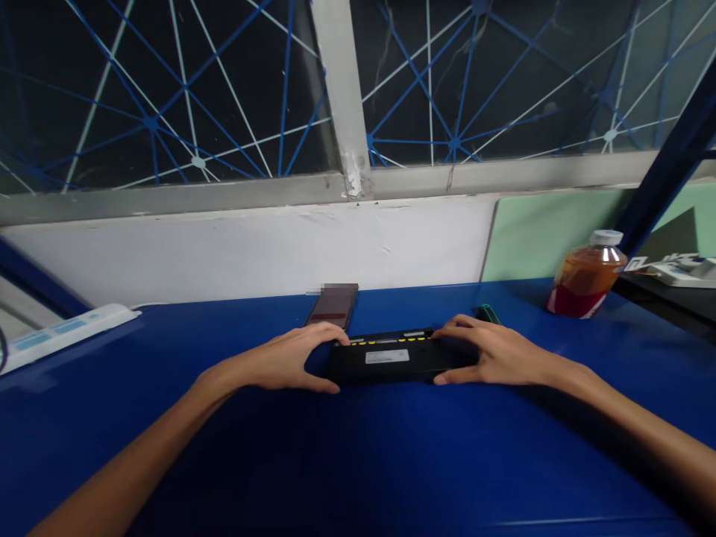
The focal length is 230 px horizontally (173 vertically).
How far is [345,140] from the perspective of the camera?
15.20 inches

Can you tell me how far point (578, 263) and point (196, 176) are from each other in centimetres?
68.0

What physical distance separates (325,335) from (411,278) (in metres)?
0.269

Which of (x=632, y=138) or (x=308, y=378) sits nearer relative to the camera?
(x=308, y=378)

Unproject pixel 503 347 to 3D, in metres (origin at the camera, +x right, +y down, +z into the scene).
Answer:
(0.155, 0.111, 0.232)

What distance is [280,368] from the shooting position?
0.828 ft

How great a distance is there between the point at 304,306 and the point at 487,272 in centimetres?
39.0

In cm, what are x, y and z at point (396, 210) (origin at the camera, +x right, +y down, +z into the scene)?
(6.9, -13.7, 39.8)

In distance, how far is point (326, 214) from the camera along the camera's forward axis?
40.6 centimetres

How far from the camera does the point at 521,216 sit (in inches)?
14.93

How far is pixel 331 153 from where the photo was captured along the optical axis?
415 mm

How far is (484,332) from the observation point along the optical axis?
0.253 meters

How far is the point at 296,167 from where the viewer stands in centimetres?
43.5

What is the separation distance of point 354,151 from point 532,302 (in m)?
0.495

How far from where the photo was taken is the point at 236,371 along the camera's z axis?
0.239 metres

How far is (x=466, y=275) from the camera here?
0.484 metres

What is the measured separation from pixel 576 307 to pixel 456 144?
43.4cm

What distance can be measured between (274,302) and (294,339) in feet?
0.702

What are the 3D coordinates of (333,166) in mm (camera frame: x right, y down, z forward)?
(-44, -253, 427)
